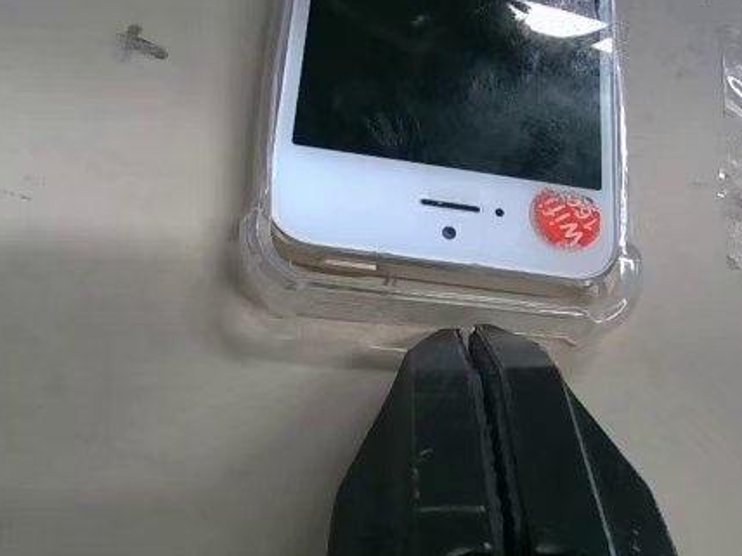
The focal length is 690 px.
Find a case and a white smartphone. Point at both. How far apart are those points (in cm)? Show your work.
Case: at (305, 303), depth ≈ 10.0 cm
White smartphone: at (448, 127), depth ≈ 10.5 cm
Gap across the image ≈ 3.5 cm
Depth gap = 10.5 - 10.0 = 0.5 cm
Distance = sqrt(gap across the image^2 + depth gap^2) = sqrt(3.5^2 + 0.5^2) = 3.5 cm
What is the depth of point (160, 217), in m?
0.101
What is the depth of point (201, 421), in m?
0.095
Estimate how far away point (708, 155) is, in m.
0.126
